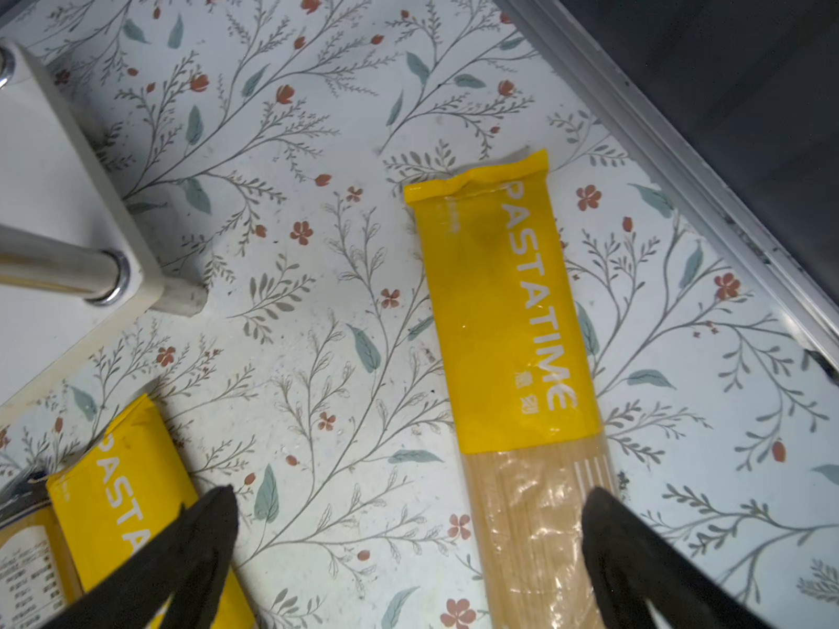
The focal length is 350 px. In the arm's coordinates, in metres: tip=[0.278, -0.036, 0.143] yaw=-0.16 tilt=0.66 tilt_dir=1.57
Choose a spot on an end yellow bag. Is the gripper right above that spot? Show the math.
End yellow bag: pixel (118, 496)
Spot straight below the gripper: (432, 431)
Error right in the image ≈ -0.191 m
Error up in the image ≈ -0.033 m
Image right, in the arm's axes = (cos(yaw), sin(yaw)) = (cos(-0.16), sin(-0.16)) = (0.987, -0.159)
Image up, in the arm's axes = (-sin(yaw), cos(yaw)) = (0.159, 0.987)
Move = error right * image right + error up * image up = -0.191 * (0.987, -0.159) + (-0.033) * (0.159, 0.987) = (-0.194, -0.002) m
Target = tip + move = (0.278, -0.036) + (-0.194, -0.002) = (0.084, -0.038) m
Length of the move = sqrt((-0.194)^2 + (-0.002)^2) = 0.194 m
Lined up (within 0.02 m)? 0.194 >= 0.02, so no
